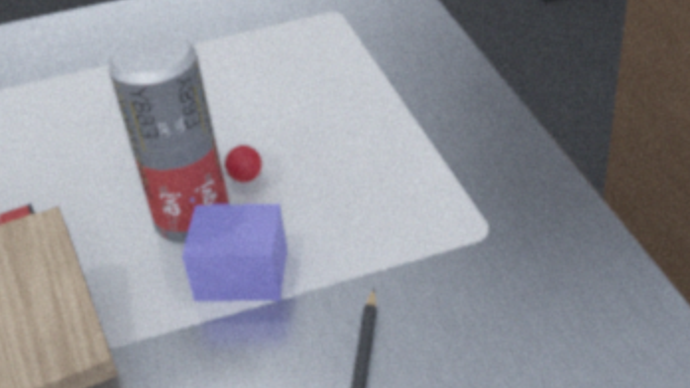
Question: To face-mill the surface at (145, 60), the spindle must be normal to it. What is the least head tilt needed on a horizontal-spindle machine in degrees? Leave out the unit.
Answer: 90

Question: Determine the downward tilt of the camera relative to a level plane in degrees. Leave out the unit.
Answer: 40

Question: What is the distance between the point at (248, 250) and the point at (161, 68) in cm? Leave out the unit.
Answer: 11.7

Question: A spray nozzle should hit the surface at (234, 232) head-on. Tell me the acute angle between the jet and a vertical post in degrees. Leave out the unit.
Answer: 0

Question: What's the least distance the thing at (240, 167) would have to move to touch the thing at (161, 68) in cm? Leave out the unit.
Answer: 1.4

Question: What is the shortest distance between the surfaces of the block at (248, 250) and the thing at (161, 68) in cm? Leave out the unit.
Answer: 0.5

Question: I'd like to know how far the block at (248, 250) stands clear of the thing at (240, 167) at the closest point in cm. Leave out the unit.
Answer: 6.0

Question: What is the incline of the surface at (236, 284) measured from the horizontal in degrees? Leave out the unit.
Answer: 90

